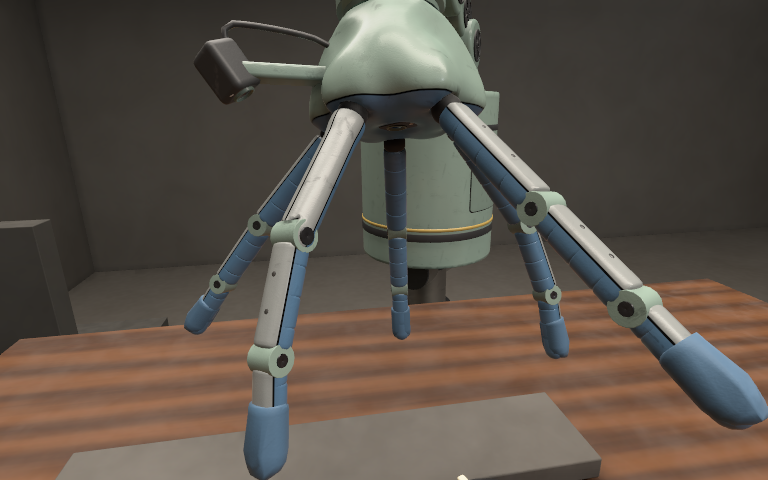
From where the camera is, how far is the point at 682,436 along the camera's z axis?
0.398m

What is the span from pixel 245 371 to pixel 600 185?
3986 mm

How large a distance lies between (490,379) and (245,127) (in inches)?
121.70

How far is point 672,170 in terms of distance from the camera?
3902 millimetres

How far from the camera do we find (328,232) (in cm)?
350.5

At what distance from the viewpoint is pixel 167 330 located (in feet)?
1.998

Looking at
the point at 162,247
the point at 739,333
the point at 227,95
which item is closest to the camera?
the point at 227,95

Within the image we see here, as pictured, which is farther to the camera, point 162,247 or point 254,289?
point 162,247

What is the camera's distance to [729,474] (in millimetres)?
356

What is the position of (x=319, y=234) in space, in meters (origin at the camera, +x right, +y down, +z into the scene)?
(-0.534, -0.046, 3.497)

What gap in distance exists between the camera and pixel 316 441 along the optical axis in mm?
371

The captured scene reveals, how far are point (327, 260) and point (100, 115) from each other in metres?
1.925

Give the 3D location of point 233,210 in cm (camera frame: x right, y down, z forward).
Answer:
(-118.5, -23.2, 332.3)

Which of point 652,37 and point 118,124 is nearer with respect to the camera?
point 118,124

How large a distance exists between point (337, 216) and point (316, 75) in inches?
129.32

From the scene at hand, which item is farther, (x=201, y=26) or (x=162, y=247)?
(x=162, y=247)

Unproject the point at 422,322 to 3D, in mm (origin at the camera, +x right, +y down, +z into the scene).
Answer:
(57, 122, 622)

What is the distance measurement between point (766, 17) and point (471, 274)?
3467 millimetres

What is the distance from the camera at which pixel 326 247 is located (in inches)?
139.30

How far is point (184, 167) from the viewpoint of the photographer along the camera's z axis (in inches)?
124.94

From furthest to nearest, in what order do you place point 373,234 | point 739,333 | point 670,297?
point 373,234 → point 670,297 → point 739,333

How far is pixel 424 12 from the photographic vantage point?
8.14 inches

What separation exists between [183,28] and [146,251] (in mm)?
1666
